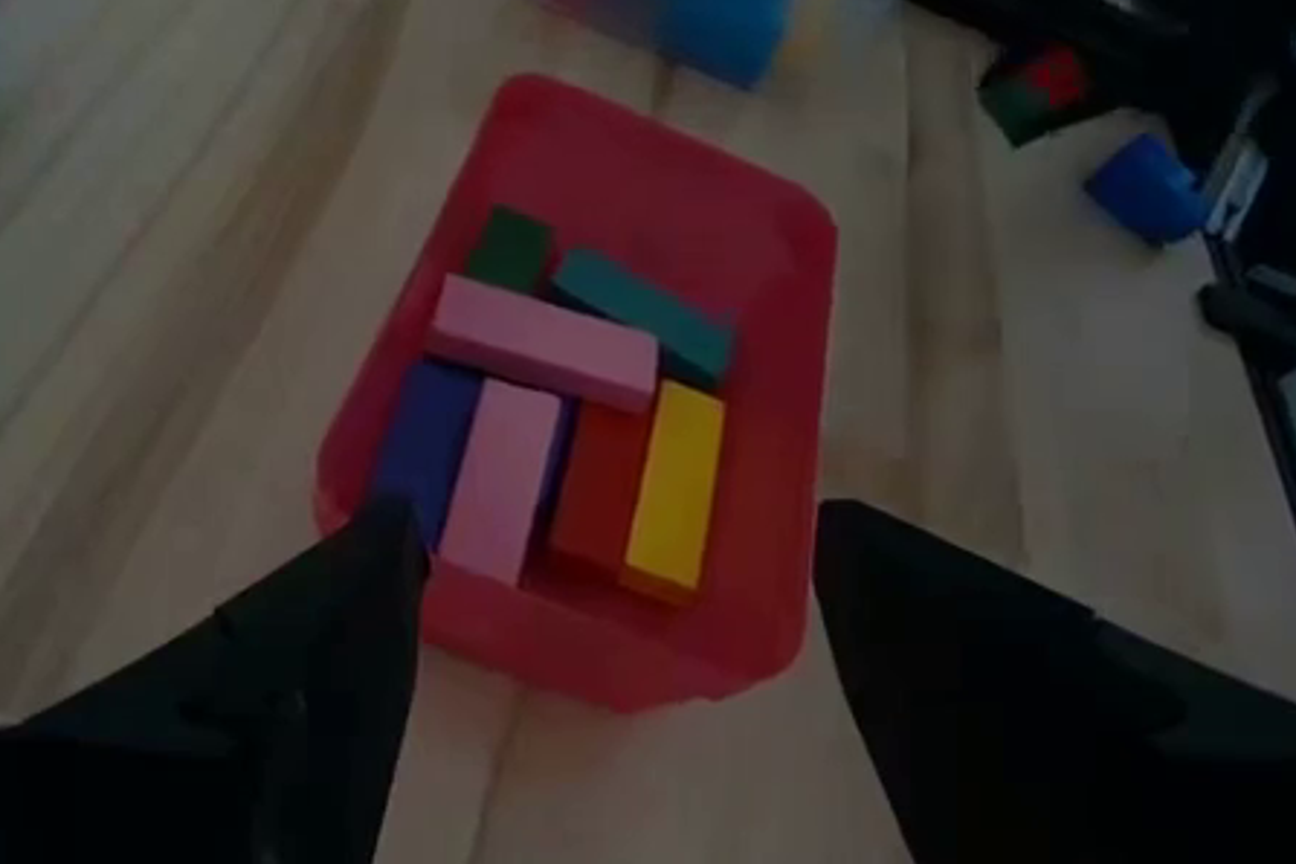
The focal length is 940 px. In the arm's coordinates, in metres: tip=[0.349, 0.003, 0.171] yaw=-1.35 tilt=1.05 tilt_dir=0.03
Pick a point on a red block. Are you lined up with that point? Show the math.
Red block: at (592, 511)
Spot straight below the gripper: (379, 861)
Offset right in the image ≈ 0.052 m
Offset up in the image ≈ 0.098 m
Image right, in the arm's axes = (cos(yaw), sin(yaw)) = (cos(-1.35), sin(-1.35)) = (0.219, -0.976)
Image up, in the arm's axes = (-sin(yaw), cos(yaw)) = (0.976, 0.219)
Move = offset right × image right + offset up × image up = 0.052 × (0.219, -0.976) + 0.098 × (0.976, 0.219) = (0.107, -0.029) m
Target = tip + move = (0.349, 0.003) + (0.107, -0.029) = (0.456, -0.026) m
Distance to move = √(0.107² + (-0.029)²) = 0.111 m
Lined up (within 0.02 m)? 0.111 ≥ 0.02, so no
